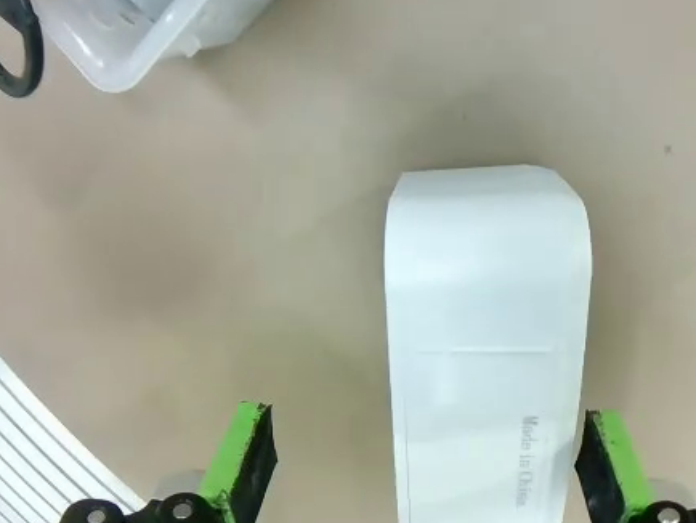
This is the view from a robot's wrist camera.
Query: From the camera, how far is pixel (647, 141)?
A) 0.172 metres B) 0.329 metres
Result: A
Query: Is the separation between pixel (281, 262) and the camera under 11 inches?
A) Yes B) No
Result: A
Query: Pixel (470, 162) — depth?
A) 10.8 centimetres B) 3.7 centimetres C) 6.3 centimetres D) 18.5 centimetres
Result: D
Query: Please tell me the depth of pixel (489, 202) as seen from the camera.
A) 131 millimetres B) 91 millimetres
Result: A
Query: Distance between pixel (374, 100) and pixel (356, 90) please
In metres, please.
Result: 0.007 metres
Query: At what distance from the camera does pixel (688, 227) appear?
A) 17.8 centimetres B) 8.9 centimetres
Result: A
